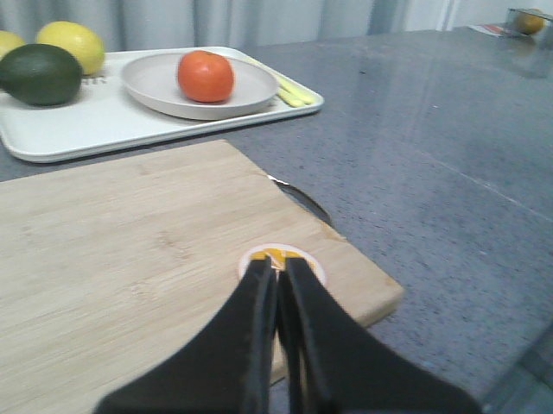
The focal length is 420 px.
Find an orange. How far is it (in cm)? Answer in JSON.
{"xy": [204, 72], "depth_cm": 50.8}
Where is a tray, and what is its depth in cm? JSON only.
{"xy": [106, 121], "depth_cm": 47.4}
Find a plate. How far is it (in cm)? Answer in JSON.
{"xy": [149, 77], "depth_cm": 58.8}
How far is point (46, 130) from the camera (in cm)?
43.9
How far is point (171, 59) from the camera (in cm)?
62.5
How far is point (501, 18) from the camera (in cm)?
130.8
